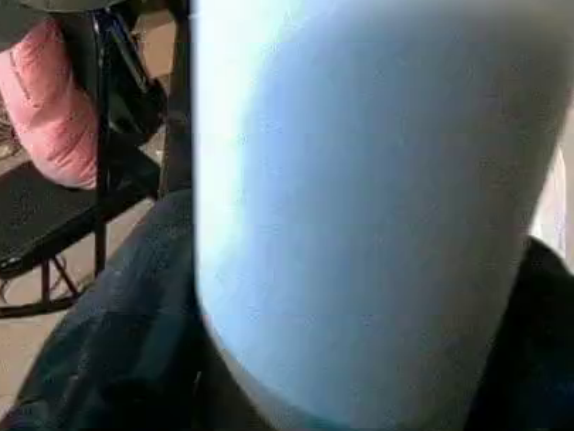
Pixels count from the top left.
| viewer distance to the leg at x=394, y=124 (millimetres) | 51 |
| the leg at x=394, y=124 to the spot at x=444, y=238 dist (millimetres) | 14 |
| the spot at x=216, y=357 camera distance (millimetres) | 73 |
| distance from camera to the spot at x=305, y=77 (millimetres) | 51 |
| straight-line distance the spot at x=298, y=376 to the spot at x=216, y=357 (millimetres) | 12 |
| depth reading for the spot at x=258, y=186 (millimetres) | 58 |
